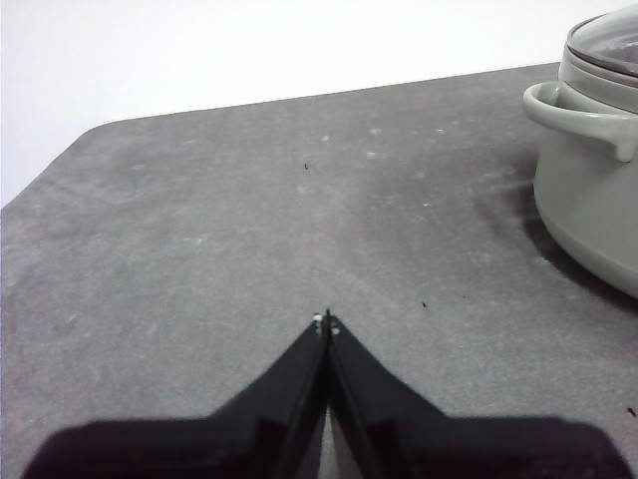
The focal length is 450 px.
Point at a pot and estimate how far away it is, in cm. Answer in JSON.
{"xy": [585, 182], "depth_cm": 27.3}
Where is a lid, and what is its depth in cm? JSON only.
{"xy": [603, 40], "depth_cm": 31.0}
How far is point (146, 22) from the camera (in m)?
0.688
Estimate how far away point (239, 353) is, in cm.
29.7
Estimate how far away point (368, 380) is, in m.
0.091
